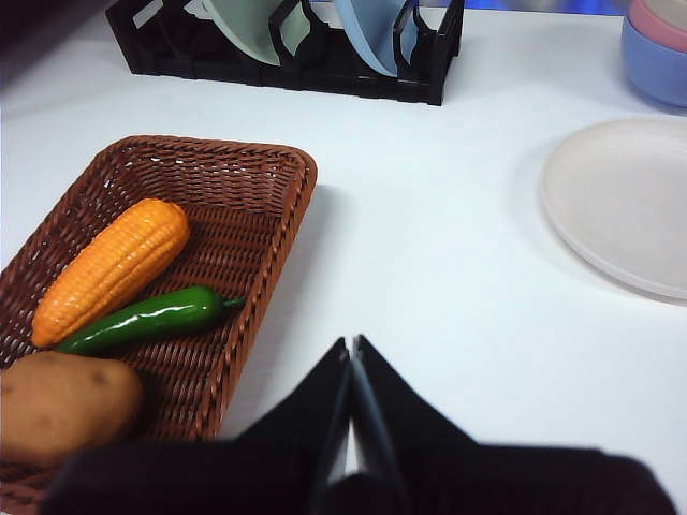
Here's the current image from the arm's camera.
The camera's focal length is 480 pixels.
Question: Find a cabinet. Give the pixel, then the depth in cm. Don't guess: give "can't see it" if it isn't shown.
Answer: can't see it

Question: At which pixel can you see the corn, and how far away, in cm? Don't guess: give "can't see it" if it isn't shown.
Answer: 111,269, 35 cm

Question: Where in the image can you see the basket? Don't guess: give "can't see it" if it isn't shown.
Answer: 281,225

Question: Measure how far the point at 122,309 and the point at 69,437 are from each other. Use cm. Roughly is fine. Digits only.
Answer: 10

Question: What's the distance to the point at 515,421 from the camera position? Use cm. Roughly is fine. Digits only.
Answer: 31

